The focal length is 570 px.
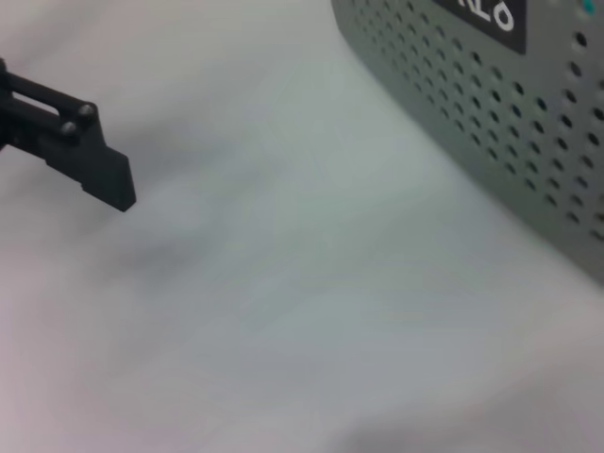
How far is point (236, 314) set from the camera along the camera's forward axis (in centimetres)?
26.1

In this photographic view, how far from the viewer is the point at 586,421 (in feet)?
0.659

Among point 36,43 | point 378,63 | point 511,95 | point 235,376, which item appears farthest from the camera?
point 36,43

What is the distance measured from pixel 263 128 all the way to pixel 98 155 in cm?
12.8

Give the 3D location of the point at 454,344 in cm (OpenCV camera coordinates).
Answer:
(5.8, 4.6, 22.8)

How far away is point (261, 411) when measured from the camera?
233mm

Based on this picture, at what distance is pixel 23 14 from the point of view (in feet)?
1.515

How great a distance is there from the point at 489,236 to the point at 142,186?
18.9 cm

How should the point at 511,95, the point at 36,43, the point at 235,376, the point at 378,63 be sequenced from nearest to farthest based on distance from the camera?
the point at 511,95 → the point at 235,376 → the point at 378,63 → the point at 36,43

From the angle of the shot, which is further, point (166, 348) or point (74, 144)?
point (166, 348)

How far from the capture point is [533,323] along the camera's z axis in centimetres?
22.5

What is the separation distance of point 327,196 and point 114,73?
19.4cm

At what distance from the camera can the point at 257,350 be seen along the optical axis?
0.249m

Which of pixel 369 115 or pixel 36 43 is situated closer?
pixel 369 115

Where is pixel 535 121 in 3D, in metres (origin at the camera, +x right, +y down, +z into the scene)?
(0.075, -0.035, 0.189)

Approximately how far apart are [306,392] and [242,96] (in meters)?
0.187

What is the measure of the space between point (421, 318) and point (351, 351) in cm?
3.2

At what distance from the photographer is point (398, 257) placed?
0.257m

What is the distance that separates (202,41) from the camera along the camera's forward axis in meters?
0.382

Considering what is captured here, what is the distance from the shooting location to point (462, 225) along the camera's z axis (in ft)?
0.844

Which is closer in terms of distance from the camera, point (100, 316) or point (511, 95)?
point (511, 95)

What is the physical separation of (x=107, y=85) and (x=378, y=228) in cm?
22.3

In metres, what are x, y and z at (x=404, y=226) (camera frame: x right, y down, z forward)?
(0.045, -0.001, 0.265)
